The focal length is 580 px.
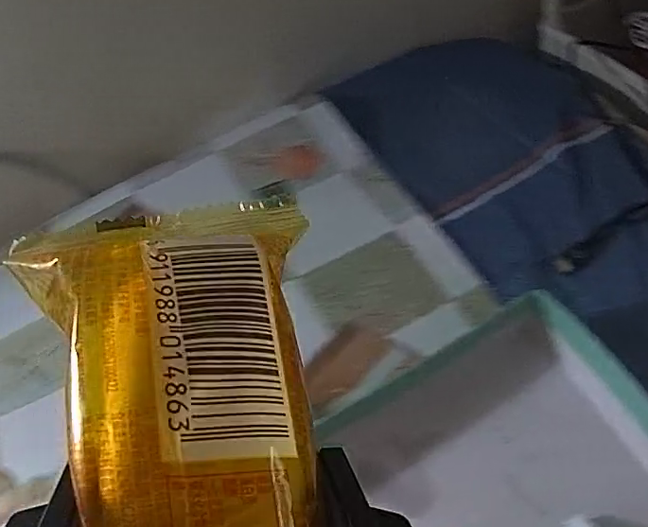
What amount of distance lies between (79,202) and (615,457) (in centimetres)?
39.2

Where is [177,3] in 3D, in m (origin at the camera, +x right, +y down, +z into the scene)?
(-0.092, -0.180, 0.361)

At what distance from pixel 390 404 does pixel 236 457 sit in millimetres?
175

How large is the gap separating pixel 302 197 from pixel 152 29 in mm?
155

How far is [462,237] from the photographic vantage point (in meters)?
0.337

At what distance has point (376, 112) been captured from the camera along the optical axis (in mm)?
426

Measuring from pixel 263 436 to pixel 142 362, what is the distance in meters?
0.025

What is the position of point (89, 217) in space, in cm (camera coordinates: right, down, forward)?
(-16.3, -3.4, 38.5)

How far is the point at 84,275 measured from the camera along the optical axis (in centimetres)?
11.2

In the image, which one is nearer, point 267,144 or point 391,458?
point 391,458

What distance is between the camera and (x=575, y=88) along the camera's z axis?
418 millimetres

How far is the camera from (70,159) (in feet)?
1.276

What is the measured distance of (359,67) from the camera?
46.5cm

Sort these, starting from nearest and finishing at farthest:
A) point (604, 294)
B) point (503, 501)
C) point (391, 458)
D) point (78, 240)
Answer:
point (78, 240), point (503, 501), point (391, 458), point (604, 294)

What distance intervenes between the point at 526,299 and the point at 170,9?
28.8 cm

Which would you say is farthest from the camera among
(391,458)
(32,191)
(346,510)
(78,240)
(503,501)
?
(32,191)

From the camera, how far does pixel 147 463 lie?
89mm

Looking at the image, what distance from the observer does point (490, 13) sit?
0.492m

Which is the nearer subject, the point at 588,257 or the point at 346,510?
the point at 346,510

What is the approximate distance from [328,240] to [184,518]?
0.267 meters

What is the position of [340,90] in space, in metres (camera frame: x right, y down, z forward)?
(0.016, -0.137, 0.451)

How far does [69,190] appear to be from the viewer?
0.403 m

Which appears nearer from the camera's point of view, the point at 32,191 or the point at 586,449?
the point at 586,449
